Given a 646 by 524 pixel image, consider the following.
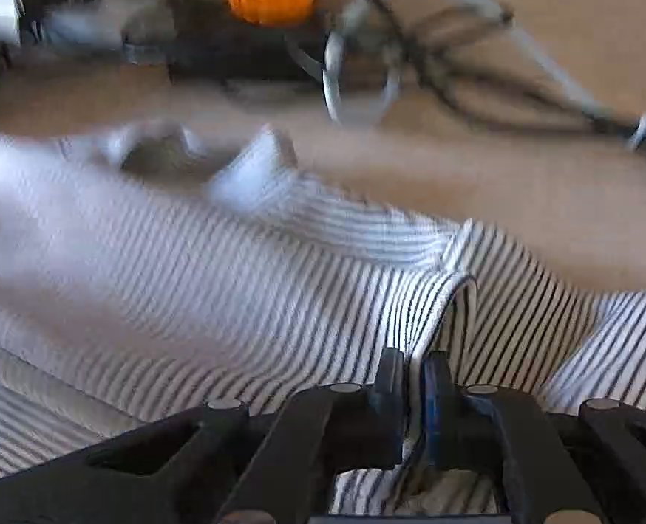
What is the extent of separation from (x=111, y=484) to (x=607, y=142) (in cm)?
30.4

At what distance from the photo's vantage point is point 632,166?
0.883 ft

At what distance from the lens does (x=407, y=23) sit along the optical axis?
32.1 centimetres

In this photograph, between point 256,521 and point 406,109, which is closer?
point 256,521

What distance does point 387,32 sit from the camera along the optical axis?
240 millimetres

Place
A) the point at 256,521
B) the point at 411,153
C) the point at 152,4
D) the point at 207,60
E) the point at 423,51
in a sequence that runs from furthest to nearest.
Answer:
the point at 152,4 > the point at 207,60 > the point at 411,153 > the point at 423,51 > the point at 256,521

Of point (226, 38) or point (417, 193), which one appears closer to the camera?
point (417, 193)

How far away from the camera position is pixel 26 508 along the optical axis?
5.8 cm

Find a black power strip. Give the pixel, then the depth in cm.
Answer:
(235, 52), 31.6 cm

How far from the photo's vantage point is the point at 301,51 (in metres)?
0.302

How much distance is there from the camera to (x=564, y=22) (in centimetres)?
27.8

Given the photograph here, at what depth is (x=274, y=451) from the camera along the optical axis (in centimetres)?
7.5

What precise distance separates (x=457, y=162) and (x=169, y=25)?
23.0cm

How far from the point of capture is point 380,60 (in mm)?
290

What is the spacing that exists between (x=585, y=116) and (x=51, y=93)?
0.341 meters

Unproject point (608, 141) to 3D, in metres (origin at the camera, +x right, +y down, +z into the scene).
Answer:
(0.161, -0.069, 0.279)

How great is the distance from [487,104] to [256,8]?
152 millimetres

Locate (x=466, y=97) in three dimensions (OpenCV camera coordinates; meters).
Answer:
(0.083, -0.097, 0.307)
